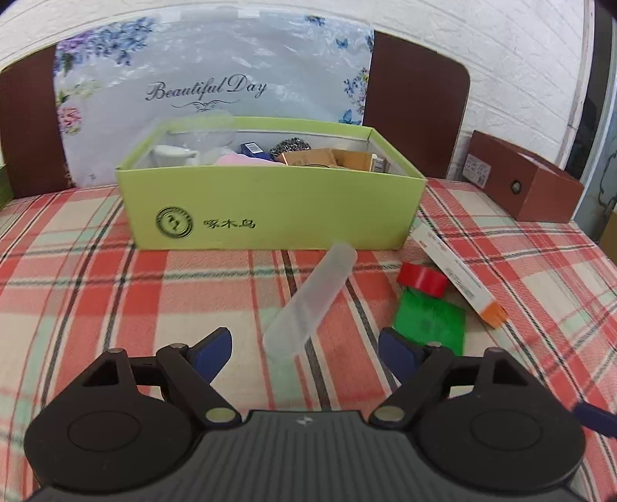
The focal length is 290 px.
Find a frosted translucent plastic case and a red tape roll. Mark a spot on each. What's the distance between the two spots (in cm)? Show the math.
Frosted translucent plastic case: pixel (312, 297), depth ≈ 21.9 cm
Red tape roll: pixel (422, 280), depth ≈ 22.2 cm
Gap across the image ≈ 9.2 cm
Depth gap = 22.2 - 21.9 = 0.3 cm
Straight-line distance = √(gap across the image² + depth gap²) = √(9.2² + 0.3²) = 9.2 cm
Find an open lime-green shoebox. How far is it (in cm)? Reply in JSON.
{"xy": [270, 201], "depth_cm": 23.6}
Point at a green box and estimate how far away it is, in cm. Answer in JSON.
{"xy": [430, 321], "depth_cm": 20.4}
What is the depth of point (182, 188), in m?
0.21
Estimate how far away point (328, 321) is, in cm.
21.8
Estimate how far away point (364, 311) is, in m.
0.23
